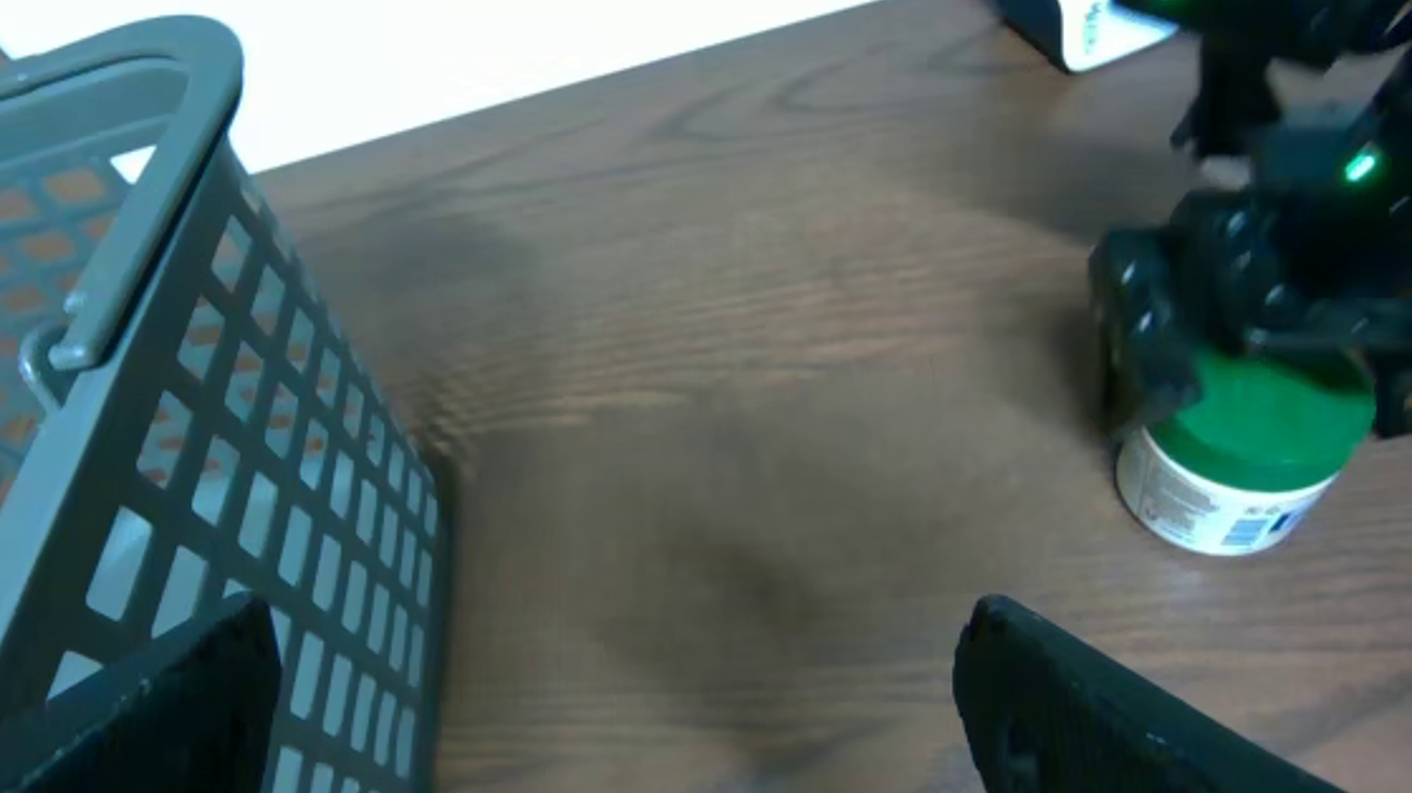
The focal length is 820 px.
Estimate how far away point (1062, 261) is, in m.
0.46
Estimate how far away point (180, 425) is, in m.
0.24
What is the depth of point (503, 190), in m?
0.65
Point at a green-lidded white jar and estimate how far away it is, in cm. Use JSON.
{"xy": [1223, 473], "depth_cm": 29.7}
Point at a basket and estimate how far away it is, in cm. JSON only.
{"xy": [213, 476], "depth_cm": 24.7}
